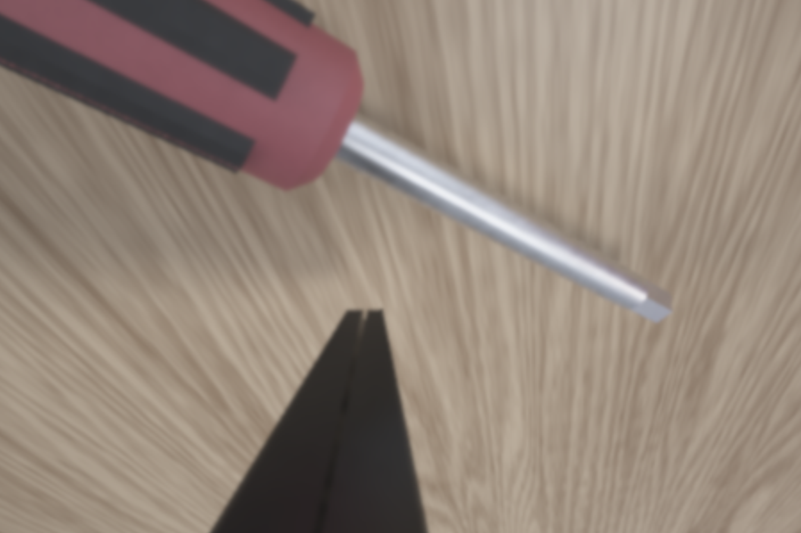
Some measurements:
Question: how far do the fingers have to go forward to get to pixel [24, 261]
Answer: 0.009 m

Question: The screwdriver at [206, 59] is the target. How far do I shift sideways and vertically to align?
[1] 0.015 m to the left / 0.053 m down
[2] 0.015 m to the left / 0.053 m up
Answer: 2

Question: hand lined up w/ pixel [24, 261] to within 0.05 m?
[1] Yes
[2] No
Answer: 2

Question: What's the left/right, up/down, in/out move that gets the jaws onto pixel [163, 334]?
[1] 0.053 m to the left / 0.017 m down / 0.014 m forward
[2] 0.053 m to the right / 0.017 m down / 0.014 m forward
Answer: 1

